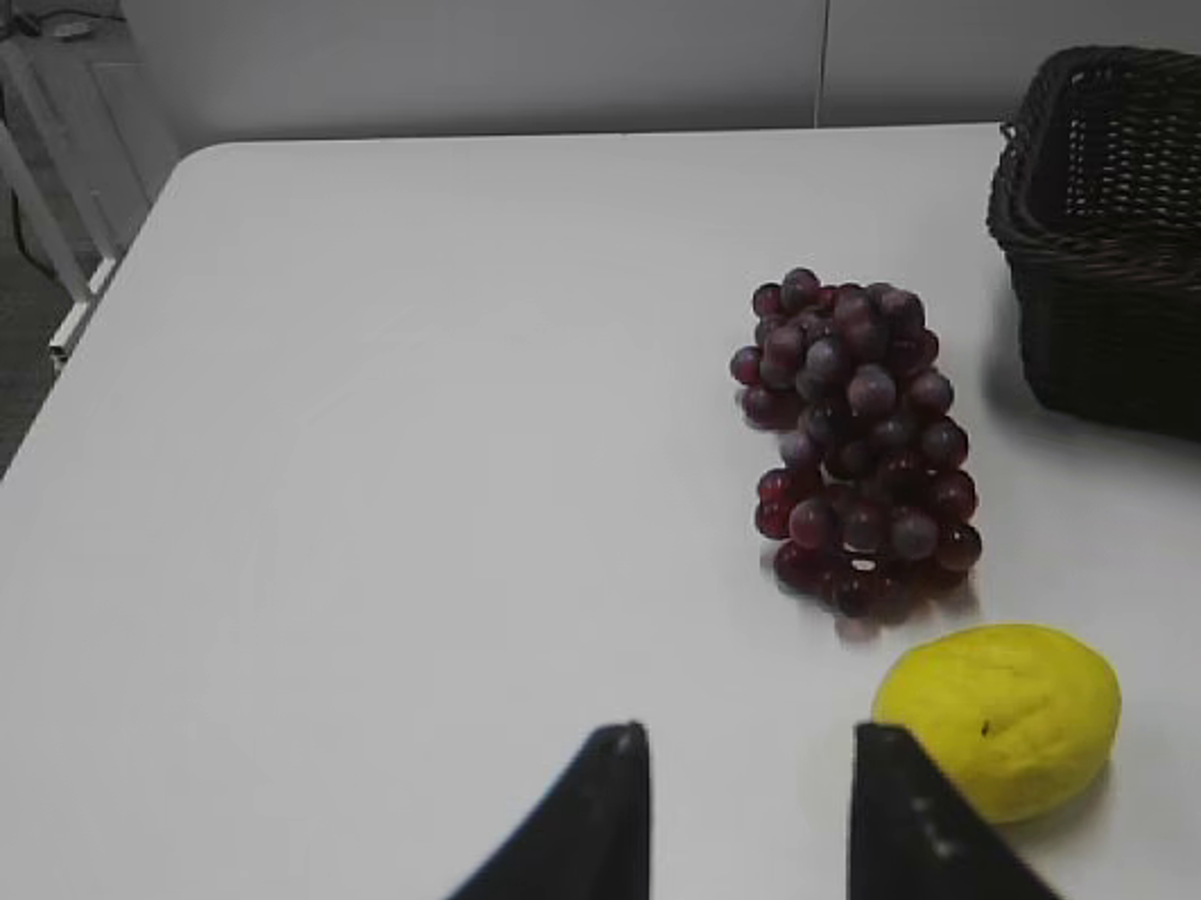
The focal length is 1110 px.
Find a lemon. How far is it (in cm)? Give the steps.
Pixel: (1005, 720)
Opposite edges: (934, 639), (1096, 784)
Size in the image = √((1096 - 934)² + (784 - 639)²) = 217 px
Physical size ≈ 6.4 cm
Depth = focal length · physical size / size in the image = 1110 · 6.4 / 217 = 32.7 cm
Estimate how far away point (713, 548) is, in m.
0.442
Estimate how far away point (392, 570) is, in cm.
44.1
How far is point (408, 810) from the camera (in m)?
0.372
